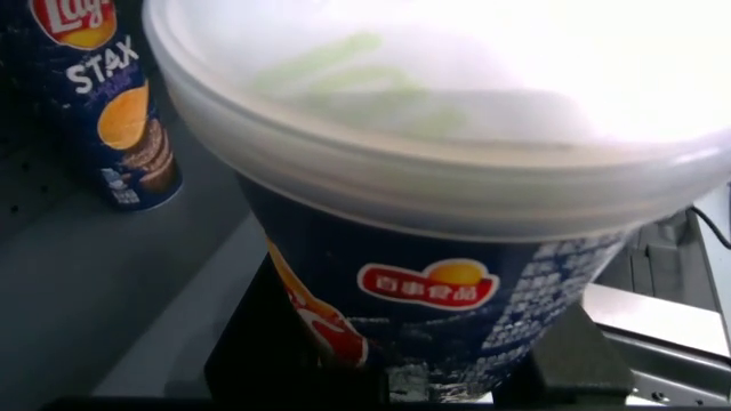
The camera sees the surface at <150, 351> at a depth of 22.9 centimetres.
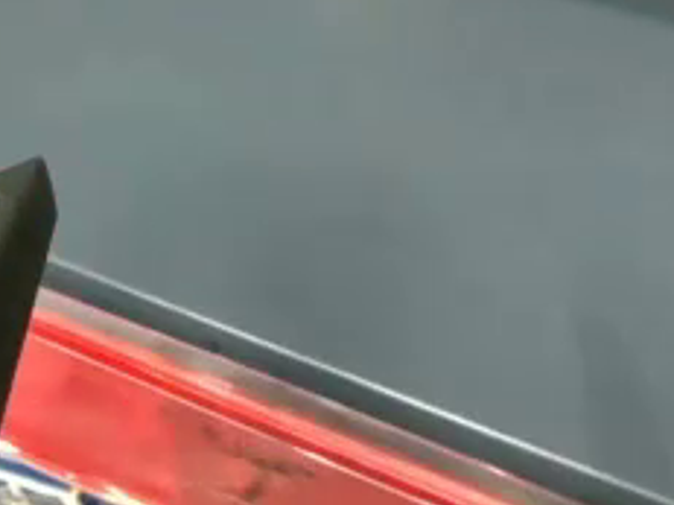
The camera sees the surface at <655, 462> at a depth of 16.2 centimetres.
